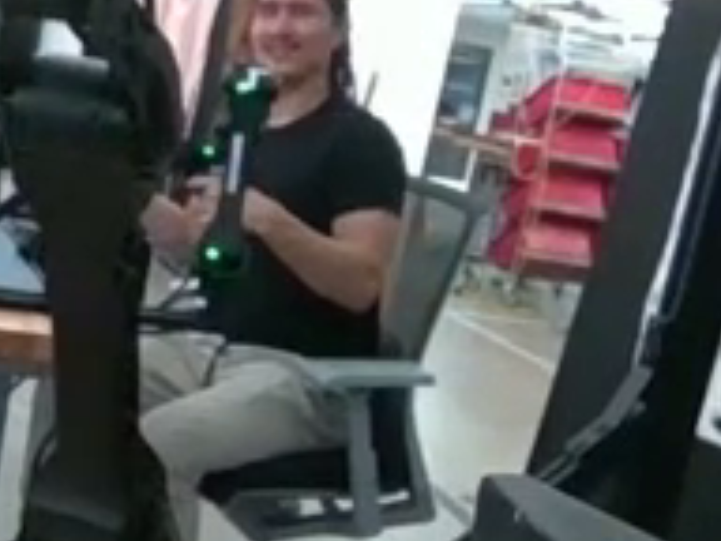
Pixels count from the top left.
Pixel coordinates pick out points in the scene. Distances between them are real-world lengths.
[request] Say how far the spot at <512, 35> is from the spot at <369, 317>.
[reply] 3.15 m
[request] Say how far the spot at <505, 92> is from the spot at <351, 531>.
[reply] 3.28 m
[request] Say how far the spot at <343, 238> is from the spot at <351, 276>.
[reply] 0.07 m
